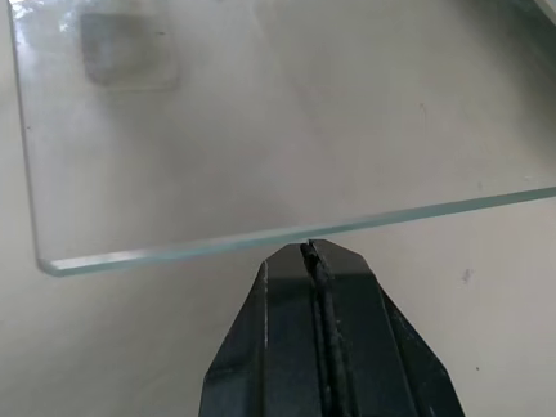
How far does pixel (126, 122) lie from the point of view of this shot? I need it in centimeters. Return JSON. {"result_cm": 12.7}
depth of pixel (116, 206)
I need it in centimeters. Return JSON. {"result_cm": 11.3}
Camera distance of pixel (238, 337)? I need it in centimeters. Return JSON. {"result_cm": 7.1}
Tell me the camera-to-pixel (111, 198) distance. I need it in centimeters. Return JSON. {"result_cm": 11.4}
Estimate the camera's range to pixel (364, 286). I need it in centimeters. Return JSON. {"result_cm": 7.3}
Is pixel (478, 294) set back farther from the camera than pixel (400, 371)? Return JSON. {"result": true}
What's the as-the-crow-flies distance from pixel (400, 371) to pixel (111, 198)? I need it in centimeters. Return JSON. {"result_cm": 7.8}
